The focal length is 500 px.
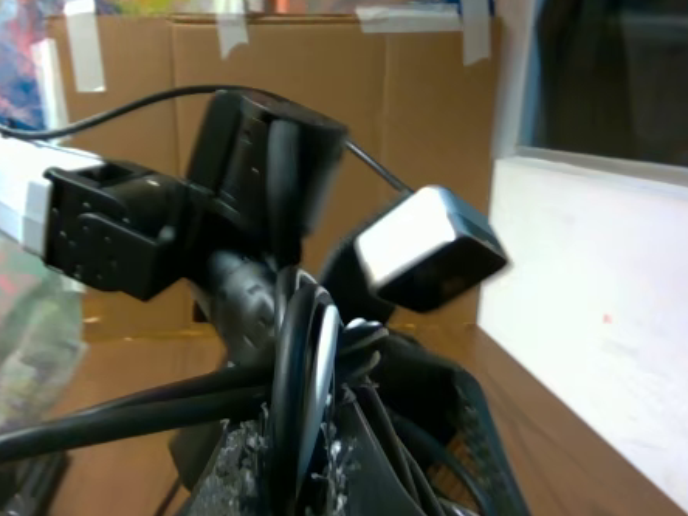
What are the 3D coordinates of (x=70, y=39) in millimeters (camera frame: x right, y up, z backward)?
(-468, 375, -804)

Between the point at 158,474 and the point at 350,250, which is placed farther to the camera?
the point at 158,474

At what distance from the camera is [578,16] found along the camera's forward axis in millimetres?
899

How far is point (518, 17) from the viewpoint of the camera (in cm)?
96.5

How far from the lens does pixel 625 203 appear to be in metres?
0.716

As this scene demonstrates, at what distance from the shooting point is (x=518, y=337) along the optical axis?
3.177ft

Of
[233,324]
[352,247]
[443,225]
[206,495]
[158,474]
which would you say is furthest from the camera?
[158,474]

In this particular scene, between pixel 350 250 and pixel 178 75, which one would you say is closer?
pixel 350 250

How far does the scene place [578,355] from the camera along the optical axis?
0.807 m

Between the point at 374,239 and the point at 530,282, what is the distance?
31.47 inches

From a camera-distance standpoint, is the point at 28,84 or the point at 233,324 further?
the point at 28,84

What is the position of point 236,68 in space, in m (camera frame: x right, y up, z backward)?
(-0.194, 0.338, -0.878)

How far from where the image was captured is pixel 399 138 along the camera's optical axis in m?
0.974

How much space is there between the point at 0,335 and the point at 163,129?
20.78 inches

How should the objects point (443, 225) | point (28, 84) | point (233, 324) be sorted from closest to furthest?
point (443, 225) → point (233, 324) → point (28, 84)

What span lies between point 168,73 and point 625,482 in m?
0.916

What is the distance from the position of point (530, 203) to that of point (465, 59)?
295 millimetres

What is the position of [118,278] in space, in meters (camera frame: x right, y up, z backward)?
(-0.117, -0.010, -0.249)

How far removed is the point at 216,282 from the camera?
0.252 m

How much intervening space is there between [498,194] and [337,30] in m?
0.444

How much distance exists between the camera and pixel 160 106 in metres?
0.872

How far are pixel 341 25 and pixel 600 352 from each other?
2.217ft

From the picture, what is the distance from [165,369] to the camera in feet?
2.833
